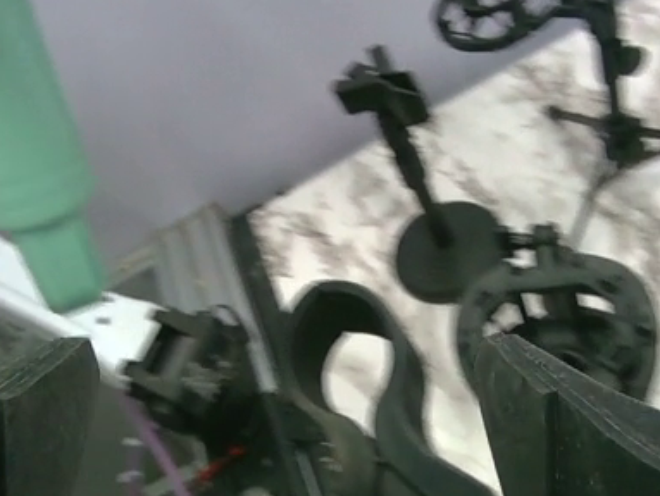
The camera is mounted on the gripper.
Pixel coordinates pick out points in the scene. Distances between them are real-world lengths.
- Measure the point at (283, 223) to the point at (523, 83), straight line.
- approx 30.2 centimetres
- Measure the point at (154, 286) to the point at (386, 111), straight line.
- approx 40.0 centimetres
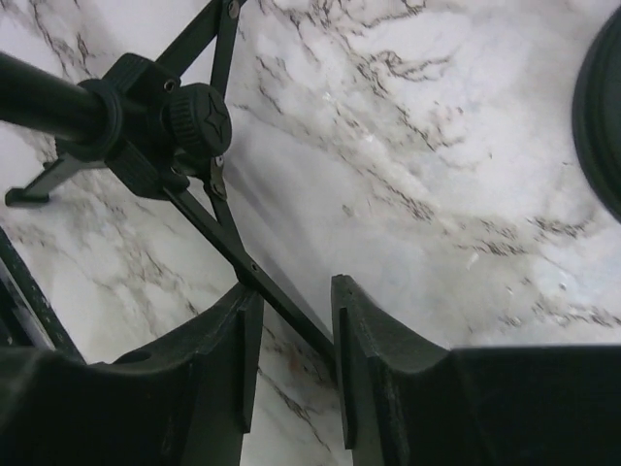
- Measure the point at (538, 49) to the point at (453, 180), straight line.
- approx 5.6 centimetres
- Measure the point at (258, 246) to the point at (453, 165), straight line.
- approx 8.6 centimetres
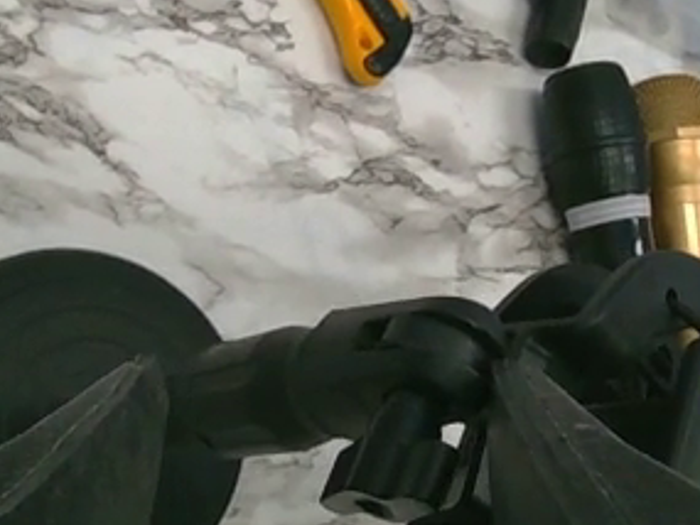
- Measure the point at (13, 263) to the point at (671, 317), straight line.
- approx 19.9 centimetres
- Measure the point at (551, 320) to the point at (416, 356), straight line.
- approx 2.9 centimetres
